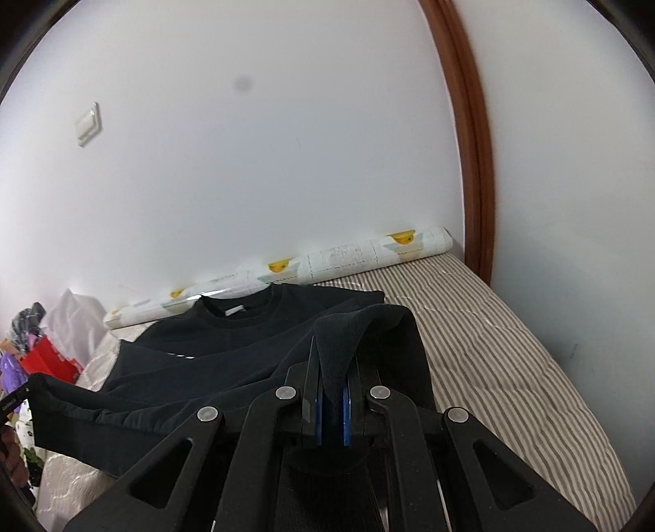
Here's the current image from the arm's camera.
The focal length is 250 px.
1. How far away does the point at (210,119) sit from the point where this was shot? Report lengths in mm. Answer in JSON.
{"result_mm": 354}
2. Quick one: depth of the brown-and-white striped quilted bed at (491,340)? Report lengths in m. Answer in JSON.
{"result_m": 0.291}
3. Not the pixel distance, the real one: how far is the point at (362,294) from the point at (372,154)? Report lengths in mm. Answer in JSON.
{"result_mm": 258}
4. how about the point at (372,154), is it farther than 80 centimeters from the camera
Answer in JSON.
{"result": false}
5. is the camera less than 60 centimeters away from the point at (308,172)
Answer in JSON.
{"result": true}
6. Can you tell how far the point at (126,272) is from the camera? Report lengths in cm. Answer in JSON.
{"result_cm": 47.2}
